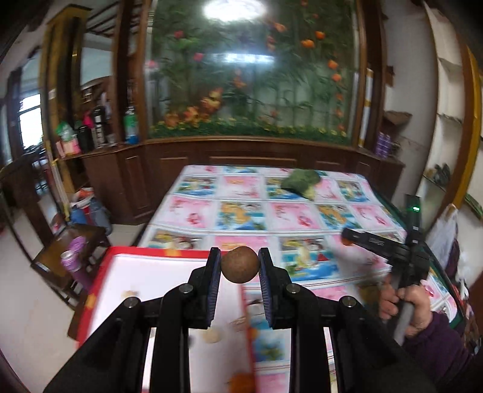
Input: the round brown fruit, width
Give it in mm. Return JSON.
Output: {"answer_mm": 24}
Input: How much distance lies between the round brown fruit at column 240, row 264 and the red-rimmed white tray at column 157, row 278, point to point? Give it in mm. Return JSON.
Output: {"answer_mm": 265}
Input: camera to the round brown fruit distance pls
Give it in mm. Return JSON.
Output: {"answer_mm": 106}
